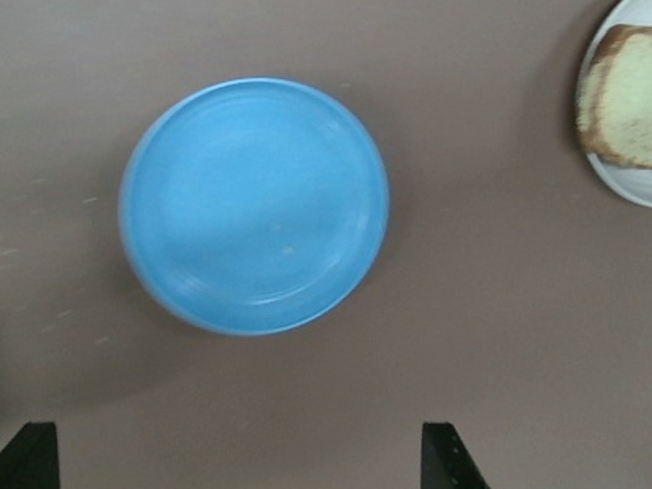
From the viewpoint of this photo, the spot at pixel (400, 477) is 0.597m away.
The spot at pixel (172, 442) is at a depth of 0.532m.
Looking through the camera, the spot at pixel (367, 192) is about 0.487m away.
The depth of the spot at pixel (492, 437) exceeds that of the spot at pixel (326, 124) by 0.142m.
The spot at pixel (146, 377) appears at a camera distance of 0.508m.
